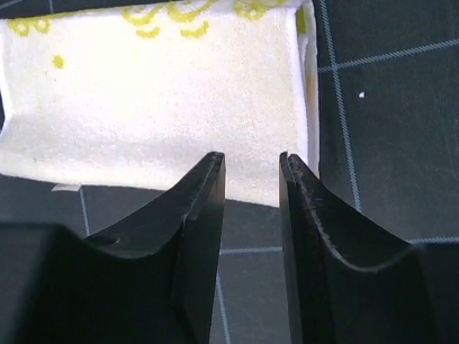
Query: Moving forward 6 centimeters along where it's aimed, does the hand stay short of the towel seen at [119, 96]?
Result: yes
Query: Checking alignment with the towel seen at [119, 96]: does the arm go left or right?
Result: left
